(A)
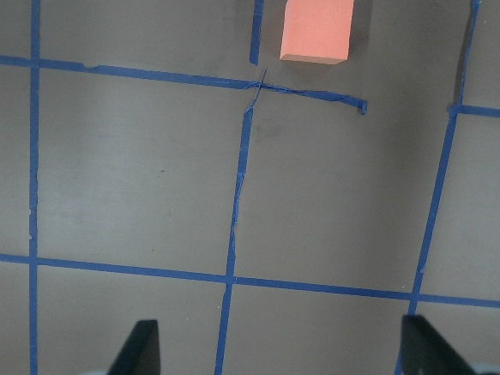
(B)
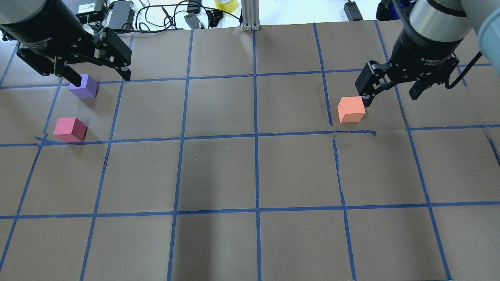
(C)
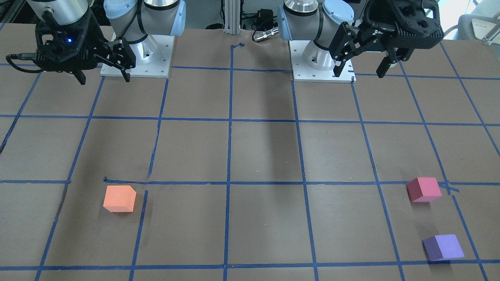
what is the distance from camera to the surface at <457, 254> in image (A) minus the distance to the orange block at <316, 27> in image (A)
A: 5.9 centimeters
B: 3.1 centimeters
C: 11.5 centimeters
C: 11.5 centimeters
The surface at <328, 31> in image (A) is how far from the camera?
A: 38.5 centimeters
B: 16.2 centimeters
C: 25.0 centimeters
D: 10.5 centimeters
A: 38.5 centimeters
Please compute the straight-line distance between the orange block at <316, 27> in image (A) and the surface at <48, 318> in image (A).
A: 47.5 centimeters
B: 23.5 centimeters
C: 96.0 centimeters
A: 47.5 centimeters
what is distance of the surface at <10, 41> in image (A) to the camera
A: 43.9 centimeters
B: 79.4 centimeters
A: 43.9 centimeters
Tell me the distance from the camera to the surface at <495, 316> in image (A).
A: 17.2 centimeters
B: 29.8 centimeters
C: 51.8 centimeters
C: 51.8 centimeters
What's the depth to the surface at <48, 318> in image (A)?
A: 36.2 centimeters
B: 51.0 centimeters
B: 51.0 centimeters
